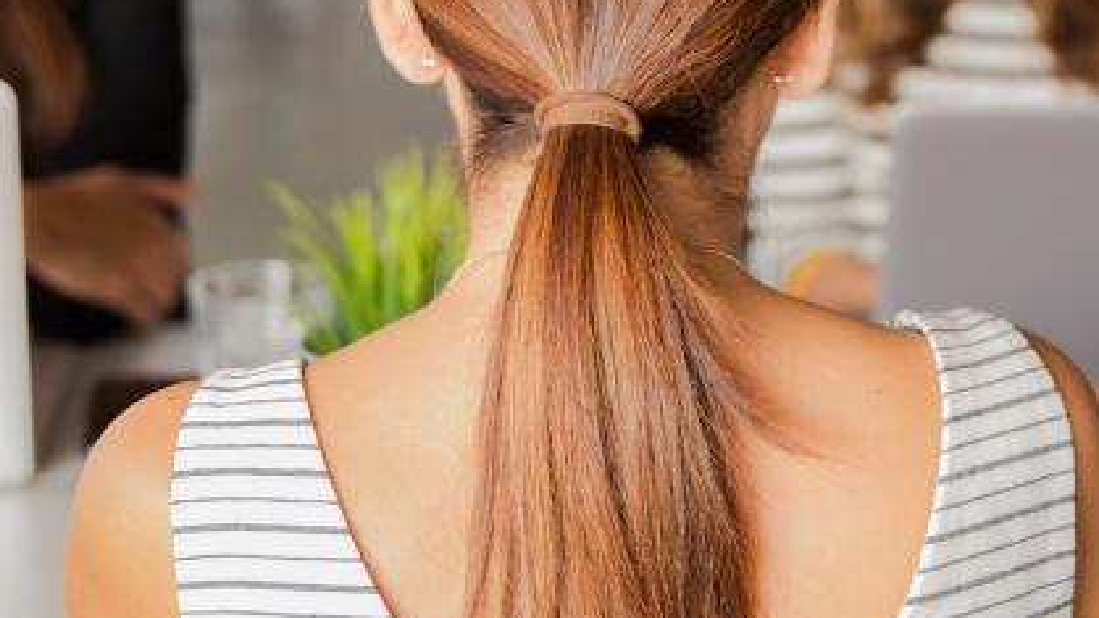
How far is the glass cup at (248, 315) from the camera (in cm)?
188.6
